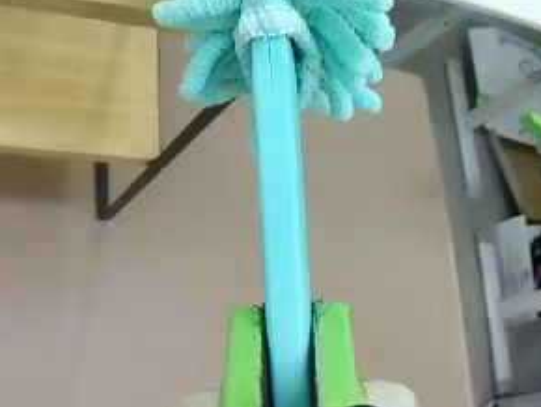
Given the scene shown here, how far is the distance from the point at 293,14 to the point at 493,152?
6.765 feet

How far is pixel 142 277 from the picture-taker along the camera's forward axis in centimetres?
59.1

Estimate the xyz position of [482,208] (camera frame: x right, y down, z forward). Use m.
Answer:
(0.650, 0.020, 2.019)

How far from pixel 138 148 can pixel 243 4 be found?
0.314 meters

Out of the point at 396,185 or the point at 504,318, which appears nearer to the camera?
the point at 396,185

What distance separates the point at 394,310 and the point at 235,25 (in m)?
0.602

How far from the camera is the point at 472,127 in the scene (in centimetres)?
203.8

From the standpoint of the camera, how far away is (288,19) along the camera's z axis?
0.462ft

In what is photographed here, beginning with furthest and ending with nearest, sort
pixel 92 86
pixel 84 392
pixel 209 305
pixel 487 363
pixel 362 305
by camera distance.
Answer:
pixel 487 363 > pixel 362 305 > pixel 209 305 > pixel 84 392 > pixel 92 86

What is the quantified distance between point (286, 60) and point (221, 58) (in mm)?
20

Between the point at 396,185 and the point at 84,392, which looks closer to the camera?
the point at 84,392

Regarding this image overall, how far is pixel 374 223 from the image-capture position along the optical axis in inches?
28.71

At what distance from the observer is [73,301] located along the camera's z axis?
556mm

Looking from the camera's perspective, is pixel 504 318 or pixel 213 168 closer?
pixel 213 168

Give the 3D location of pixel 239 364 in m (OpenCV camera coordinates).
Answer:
(-0.006, 0.031, 0.128)

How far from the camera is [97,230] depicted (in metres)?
0.583

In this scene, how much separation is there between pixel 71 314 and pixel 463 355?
43.7 centimetres

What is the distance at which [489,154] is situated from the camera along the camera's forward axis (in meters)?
2.077

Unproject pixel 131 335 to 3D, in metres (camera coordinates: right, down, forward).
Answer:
(-0.119, 0.115, 0.572)

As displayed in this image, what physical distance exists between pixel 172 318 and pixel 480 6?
0.663 meters

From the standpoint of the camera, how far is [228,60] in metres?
0.157

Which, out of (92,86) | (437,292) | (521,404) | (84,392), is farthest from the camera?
(521,404)

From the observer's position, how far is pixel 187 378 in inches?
23.05
